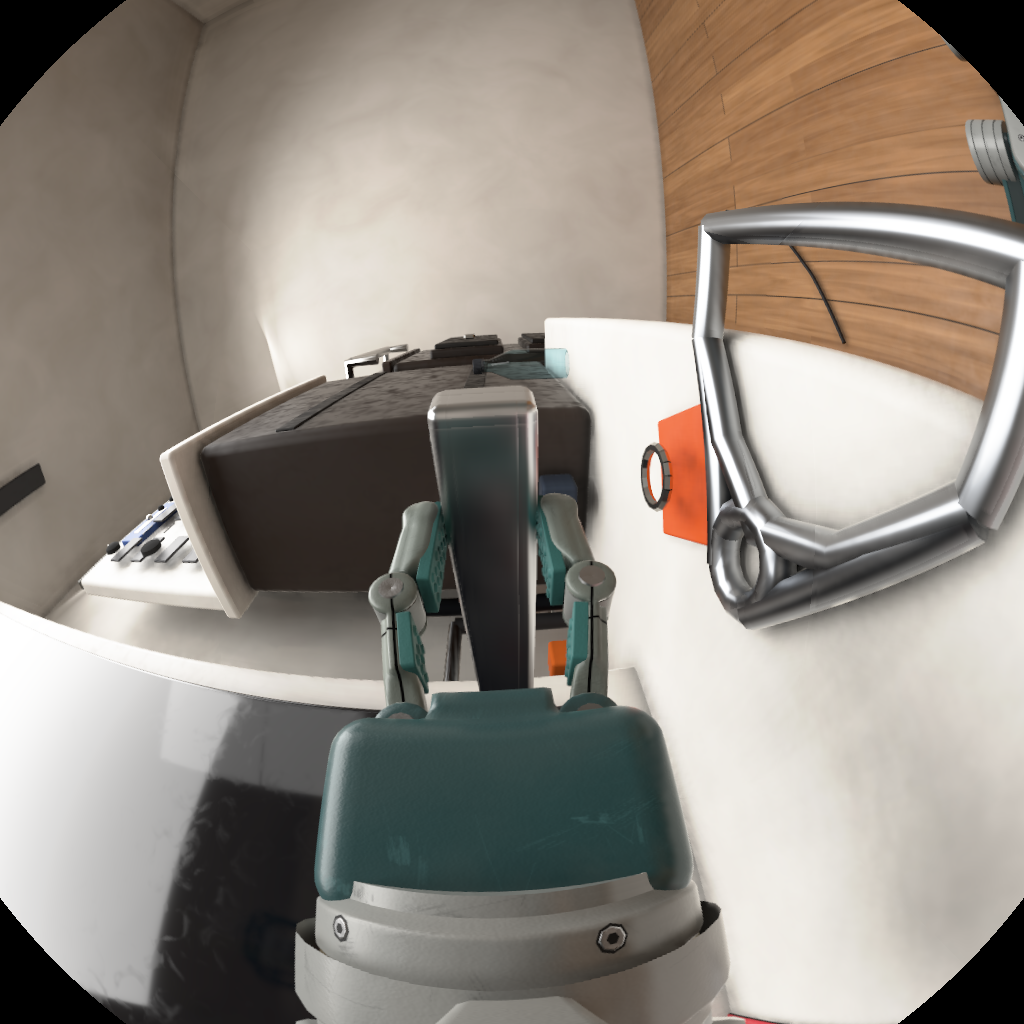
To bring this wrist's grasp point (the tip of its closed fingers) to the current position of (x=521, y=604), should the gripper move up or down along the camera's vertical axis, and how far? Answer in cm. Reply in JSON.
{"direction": "down", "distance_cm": 2.7}

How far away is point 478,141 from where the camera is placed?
1.34m

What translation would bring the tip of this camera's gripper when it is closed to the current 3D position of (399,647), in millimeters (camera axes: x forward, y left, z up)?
(-40, 19, -22)

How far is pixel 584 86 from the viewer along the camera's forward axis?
3.770ft

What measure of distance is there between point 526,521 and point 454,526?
22 mm

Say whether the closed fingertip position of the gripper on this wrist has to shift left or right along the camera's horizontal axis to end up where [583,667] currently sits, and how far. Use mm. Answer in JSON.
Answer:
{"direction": "right", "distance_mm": 22}

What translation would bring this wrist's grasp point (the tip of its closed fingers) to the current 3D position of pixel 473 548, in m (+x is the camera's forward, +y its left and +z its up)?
(0.006, 0.006, -0.004)

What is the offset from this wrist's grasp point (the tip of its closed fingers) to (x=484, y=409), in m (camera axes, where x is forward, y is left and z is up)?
(-0.022, 0.001, 0.034)

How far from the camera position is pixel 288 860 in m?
0.18

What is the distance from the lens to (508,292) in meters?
1.77

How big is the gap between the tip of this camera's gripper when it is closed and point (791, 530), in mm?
126

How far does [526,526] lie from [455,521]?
0.02 meters

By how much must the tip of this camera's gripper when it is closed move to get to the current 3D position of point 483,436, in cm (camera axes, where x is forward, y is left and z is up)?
(-1.8, 0.1, 2.8)

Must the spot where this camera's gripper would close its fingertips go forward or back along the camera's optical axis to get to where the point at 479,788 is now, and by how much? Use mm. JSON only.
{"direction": "back", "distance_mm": 75}

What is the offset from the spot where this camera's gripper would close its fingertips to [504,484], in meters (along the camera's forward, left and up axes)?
(-0.009, -0.004, 0.016)

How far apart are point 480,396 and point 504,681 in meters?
0.14

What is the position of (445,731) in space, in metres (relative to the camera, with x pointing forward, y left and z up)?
(0.053, 0.010, -0.034)

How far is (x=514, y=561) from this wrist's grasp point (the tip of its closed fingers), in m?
0.02

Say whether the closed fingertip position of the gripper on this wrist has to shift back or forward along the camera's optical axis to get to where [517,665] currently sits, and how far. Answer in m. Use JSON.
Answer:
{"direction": "forward", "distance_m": 0.054}

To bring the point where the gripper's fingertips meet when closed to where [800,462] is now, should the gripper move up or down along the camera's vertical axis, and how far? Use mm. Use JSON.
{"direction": "up", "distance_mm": 31}
